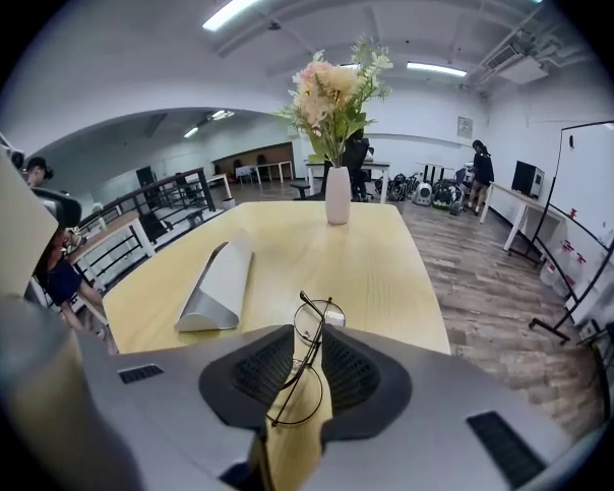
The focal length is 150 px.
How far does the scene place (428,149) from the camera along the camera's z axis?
10.424ft

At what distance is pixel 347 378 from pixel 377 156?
5.076m

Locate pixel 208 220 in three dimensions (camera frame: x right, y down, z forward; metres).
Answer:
(-1.799, -0.475, 2.560)

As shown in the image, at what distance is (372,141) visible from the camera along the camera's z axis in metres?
3.763

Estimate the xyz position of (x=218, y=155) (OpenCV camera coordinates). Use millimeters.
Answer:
(-3361, -3446, 4956)

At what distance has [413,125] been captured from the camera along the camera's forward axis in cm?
306.1

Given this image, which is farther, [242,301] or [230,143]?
[230,143]

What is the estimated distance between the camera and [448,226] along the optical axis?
1.849 metres

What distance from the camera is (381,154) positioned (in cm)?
382.3

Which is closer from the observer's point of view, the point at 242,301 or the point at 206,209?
the point at 242,301

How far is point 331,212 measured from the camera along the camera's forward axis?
0.361 m

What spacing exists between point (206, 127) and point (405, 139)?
659.7 cm

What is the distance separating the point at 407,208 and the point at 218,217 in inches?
113.98

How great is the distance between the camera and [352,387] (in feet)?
0.216

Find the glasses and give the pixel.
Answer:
(300,363)

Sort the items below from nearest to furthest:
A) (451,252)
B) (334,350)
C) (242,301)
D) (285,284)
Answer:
1. (334,350)
2. (242,301)
3. (285,284)
4. (451,252)

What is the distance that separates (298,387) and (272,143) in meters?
5.881

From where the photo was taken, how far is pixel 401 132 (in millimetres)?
3305
